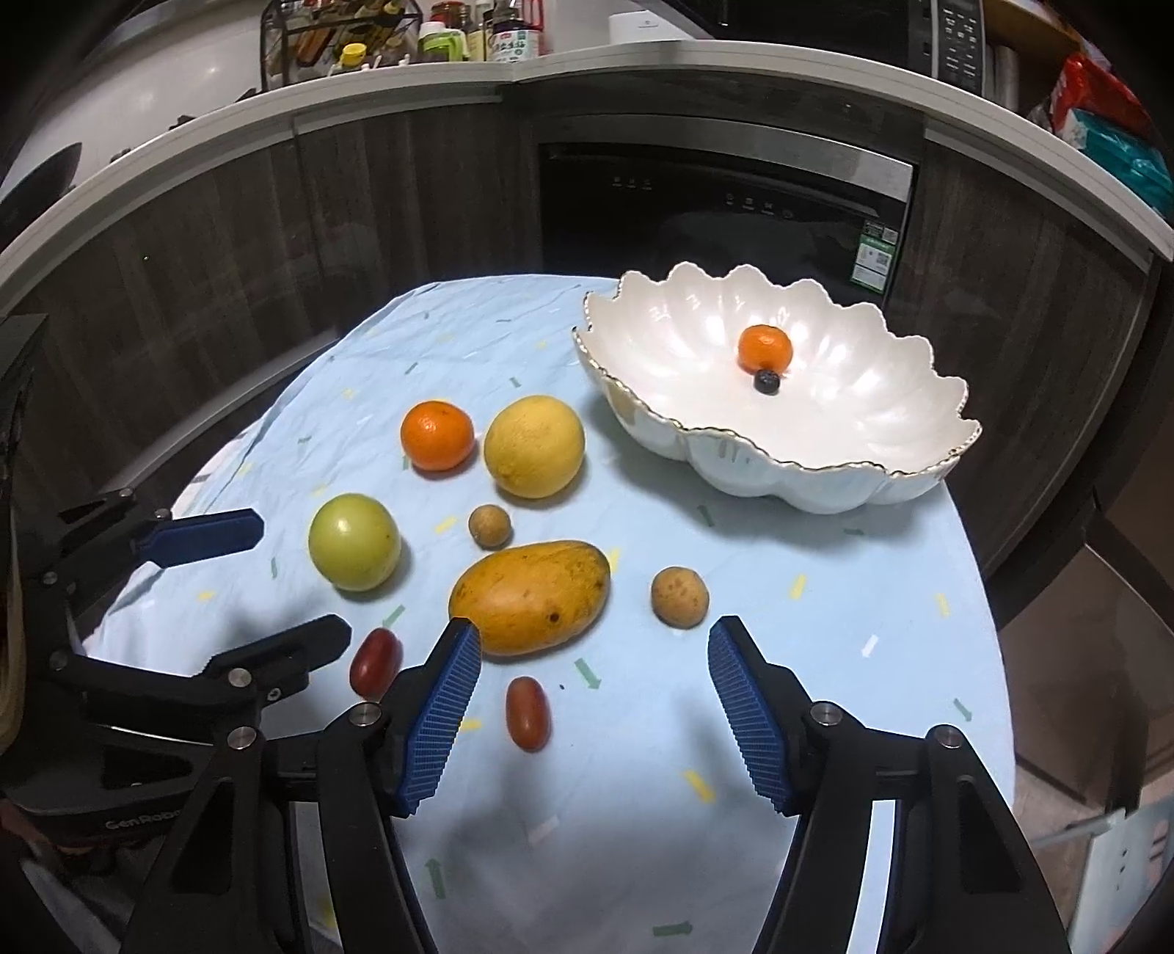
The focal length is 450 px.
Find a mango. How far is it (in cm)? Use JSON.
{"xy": [529, 596], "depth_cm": 17.6}
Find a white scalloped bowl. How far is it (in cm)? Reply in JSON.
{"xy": [866, 470], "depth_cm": 17.1}
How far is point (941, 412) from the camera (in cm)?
24.4
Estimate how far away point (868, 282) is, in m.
0.429
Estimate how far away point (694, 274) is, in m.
0.361
